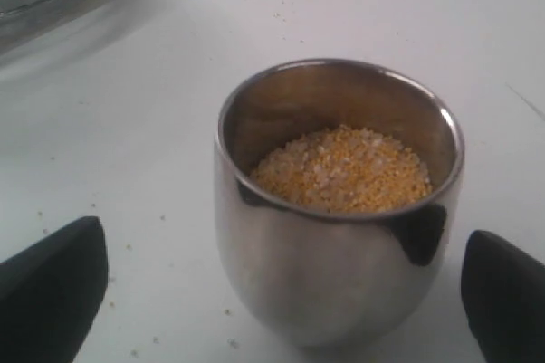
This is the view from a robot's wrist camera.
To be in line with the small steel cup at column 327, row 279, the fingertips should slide 0.4 inches to the right.
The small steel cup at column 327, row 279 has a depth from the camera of 4.4 inches.
